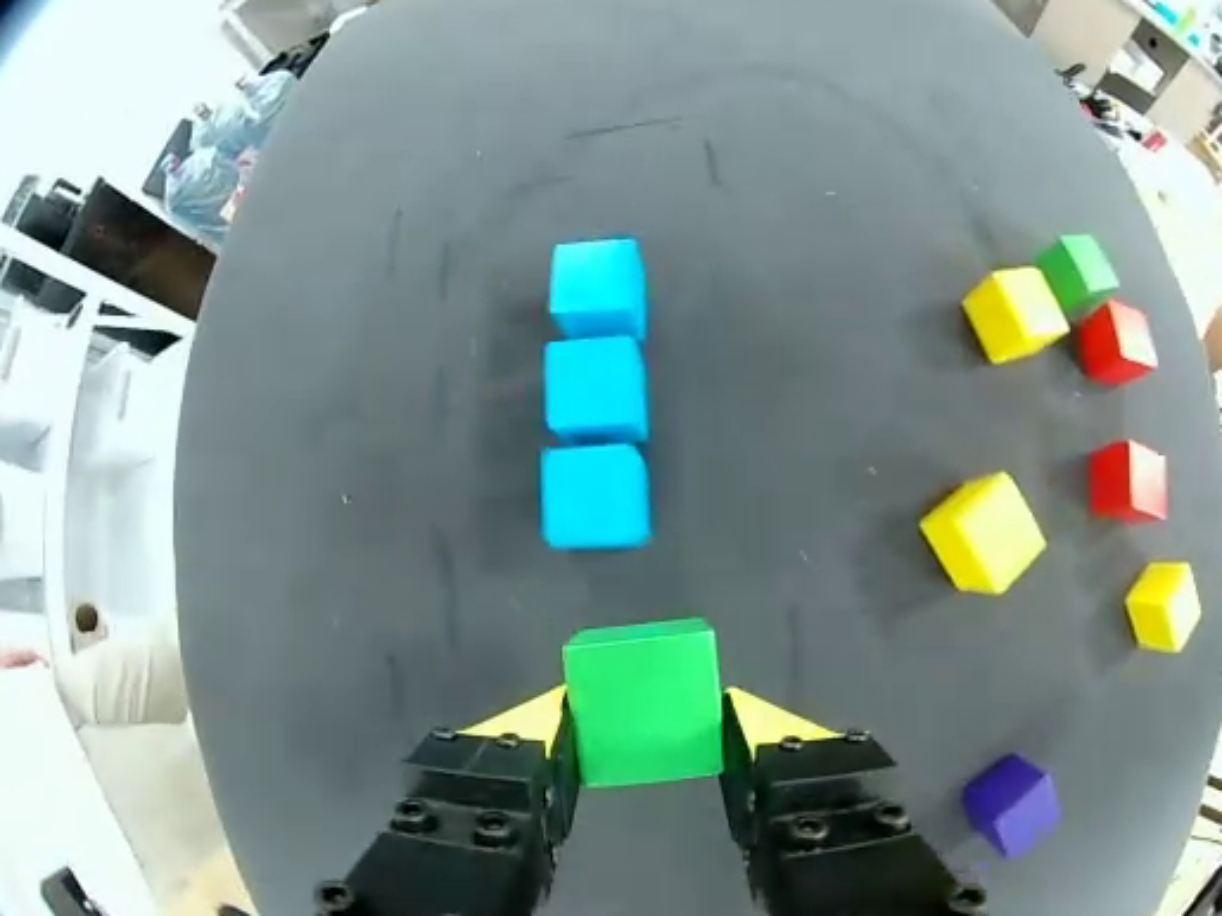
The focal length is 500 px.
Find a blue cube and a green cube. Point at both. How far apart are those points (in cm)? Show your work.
Blue cube: pixel (592, 482), depth ≈ 15.4 cm
Green cube: pixel (644, 682), depth ≈ 9.5 cm
Difference across the image ≈ 4.5 cm
Depth difference = 15.4 - 9.5 = 5.9 cm
Total distance = √(difference across the image² + depth difference²) = √(4.5² + 5.9²) = 7.4 cm
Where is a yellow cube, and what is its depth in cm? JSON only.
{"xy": [983, 530], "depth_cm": 14.1}
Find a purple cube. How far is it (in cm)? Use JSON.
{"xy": [1009, 803], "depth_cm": 13.0}
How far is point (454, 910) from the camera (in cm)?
4.5
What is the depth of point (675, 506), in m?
0.18
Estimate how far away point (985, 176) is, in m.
0.18
